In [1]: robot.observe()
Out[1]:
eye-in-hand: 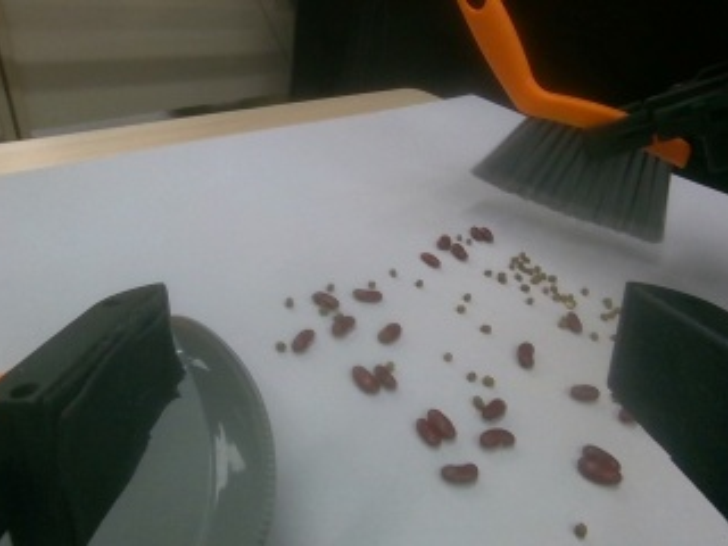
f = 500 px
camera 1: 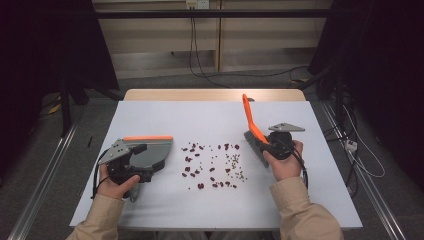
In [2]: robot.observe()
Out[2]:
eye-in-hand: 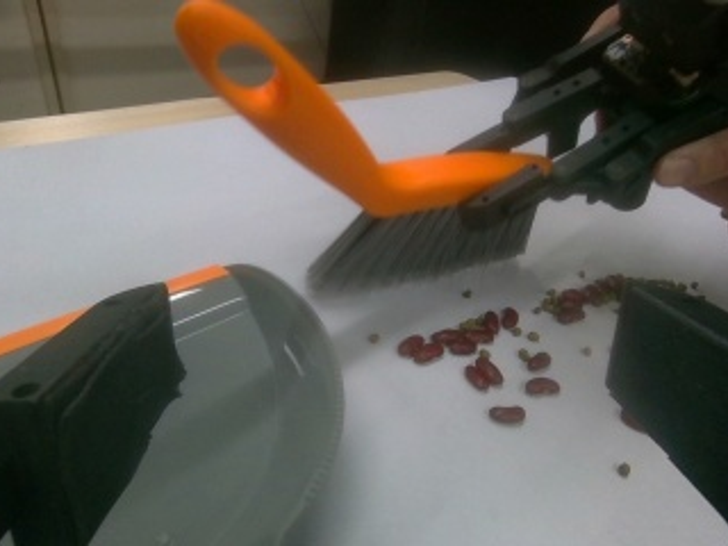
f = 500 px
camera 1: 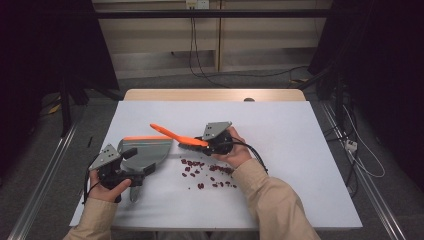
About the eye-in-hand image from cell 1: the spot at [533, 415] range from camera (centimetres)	23.9
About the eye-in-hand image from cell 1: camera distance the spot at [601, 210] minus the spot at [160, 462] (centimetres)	16.3
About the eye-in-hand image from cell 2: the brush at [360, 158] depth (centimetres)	18.9
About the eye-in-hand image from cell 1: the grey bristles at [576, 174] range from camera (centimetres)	35.2
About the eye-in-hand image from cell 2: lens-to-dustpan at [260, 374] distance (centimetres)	21.0
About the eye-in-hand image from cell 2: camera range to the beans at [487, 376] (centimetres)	23.2
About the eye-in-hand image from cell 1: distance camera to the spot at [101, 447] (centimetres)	6.5
